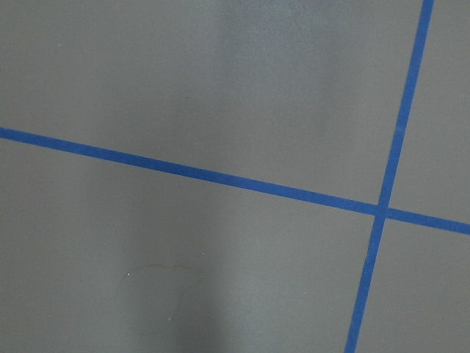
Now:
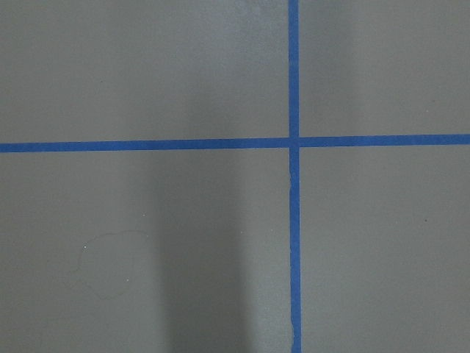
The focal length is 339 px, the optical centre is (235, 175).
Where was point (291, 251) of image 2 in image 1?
[351, 322]
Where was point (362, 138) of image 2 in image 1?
[451, 223]
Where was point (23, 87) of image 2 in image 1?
[92, 79]
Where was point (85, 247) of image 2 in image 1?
[128, 274]
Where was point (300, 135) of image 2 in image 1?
[390, 206]
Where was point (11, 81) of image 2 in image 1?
[79, 70]
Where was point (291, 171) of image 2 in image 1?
[372, 241]
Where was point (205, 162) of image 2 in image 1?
[282, 211]
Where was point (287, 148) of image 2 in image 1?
[372, 216]
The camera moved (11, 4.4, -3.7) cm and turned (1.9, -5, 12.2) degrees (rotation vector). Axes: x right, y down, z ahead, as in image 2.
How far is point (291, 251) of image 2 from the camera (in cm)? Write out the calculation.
In image 1: (351, 322)
Lens distortion: small
With the camera's turn undone = (351, 322) rotated by (-1.9, 5, -12.2) degrees = (419, 309)
Shift in x = 419 − 291 = 128 px
Pixels from centre = 419 − 235 = 184 px
Depth = (focal length × move right − pixels from centre × move ahead) ÷ shift = (339 × 11 − 184 × (-3.7)) ÷ 128 = (3729 − (-680.8)) ÷ 128 = 4409.8 ÷ 128 = 34.5 cm
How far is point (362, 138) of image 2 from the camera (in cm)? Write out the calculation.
In image 1: (451, 223)
Lens distortion: small
With the camera's turn undone = (451, 223) rotated by (-1.9, 5, -12.2) degrees = (503, 185)
Shift in x = 503 − 362 = 141 px
Pixels from centre = 503 − 235 = 268 px
Depth = (focal length × move right − pixels from centre × move ahead) ÷ shift = (339 × 11 − 268 × (-3.7)) ÷ 141 = (3729 − (-991.6)) ÷ 141 = 4720.6 ÷ 141 = 33.5 cm
